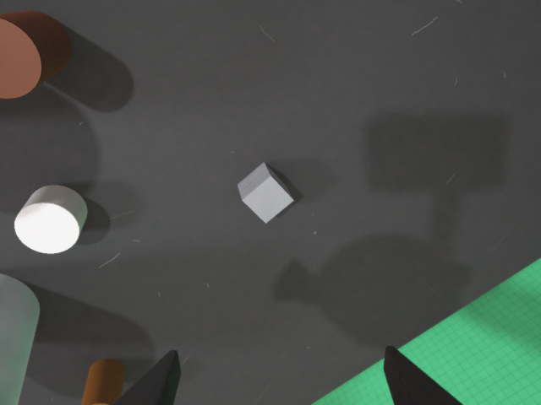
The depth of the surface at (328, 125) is 9.1 inches.
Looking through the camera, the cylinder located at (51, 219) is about 7.9 inches away.
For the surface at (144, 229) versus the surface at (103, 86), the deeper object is the surface at (144, 229).
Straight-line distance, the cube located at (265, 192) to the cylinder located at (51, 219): 4.2 inches.
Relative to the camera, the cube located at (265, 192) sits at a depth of 8.6 inches.
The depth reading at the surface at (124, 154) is 8.5 inches.
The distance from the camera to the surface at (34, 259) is 9.2 inches.
